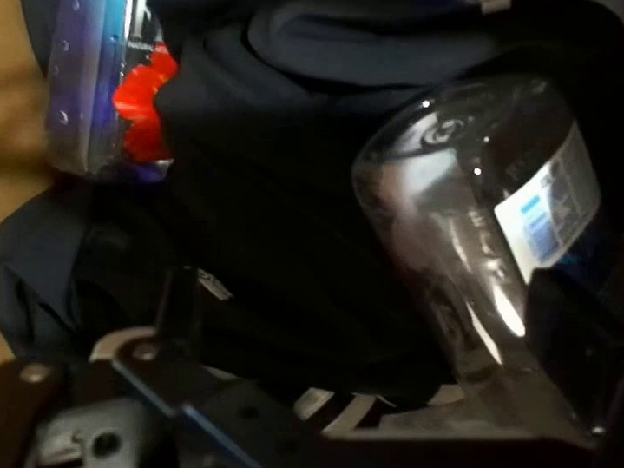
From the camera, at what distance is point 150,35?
12.15 inches

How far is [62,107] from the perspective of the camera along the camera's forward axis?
321mm

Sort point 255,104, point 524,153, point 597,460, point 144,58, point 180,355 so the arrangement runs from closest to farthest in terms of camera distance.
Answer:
point 597,460 < point 180,355 < point 524,153 < point 255,104 < point 144,58

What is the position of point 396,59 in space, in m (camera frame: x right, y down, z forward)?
(0.030, -0.063, 0.233)

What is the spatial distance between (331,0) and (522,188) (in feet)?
0.319

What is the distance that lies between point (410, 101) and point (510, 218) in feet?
0.206

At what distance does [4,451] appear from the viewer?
86 millimetres

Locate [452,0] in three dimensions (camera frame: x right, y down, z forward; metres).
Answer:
(0.045, -0.076, 0.211)

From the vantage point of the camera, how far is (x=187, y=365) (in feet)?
0.366

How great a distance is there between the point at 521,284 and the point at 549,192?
1.13 inches

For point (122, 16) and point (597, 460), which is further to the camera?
point (122, 16)

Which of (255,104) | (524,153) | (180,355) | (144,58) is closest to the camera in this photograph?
(180,355)

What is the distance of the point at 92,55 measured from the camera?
0.309m

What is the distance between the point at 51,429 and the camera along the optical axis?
0.317 feet

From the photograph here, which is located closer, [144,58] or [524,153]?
[524,153]

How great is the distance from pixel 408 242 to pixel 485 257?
26mm

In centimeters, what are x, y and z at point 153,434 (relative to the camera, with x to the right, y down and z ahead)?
(-2.7, 3.5, 10.7)

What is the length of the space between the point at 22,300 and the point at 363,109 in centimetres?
18.9

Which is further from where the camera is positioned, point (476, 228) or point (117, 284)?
point (117, 284)

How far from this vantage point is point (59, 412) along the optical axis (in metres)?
0.100

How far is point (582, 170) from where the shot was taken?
203 millimetres

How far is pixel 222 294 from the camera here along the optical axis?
279 mm

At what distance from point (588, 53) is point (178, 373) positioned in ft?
0.598
